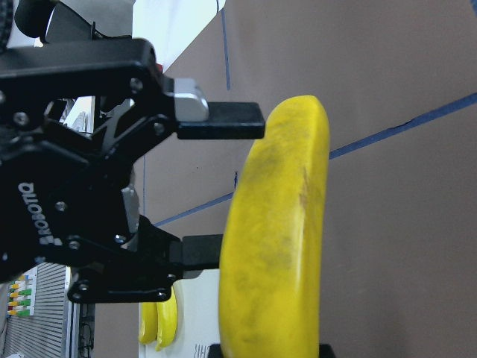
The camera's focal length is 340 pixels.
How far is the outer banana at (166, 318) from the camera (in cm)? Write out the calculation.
Actual size ~ 4.1 cm
Edge pixels: (157, 318), (177, 319)
Apparent size = sqrt((177 - 157)**2 + (319 - 318)**2) = 20 px
Distance = focal length * actual size / apparent size = 340 * 4.1 / 20 = 69.7 cm
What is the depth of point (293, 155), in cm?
15.1
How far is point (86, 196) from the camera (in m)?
0.166
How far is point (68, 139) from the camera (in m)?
0.158
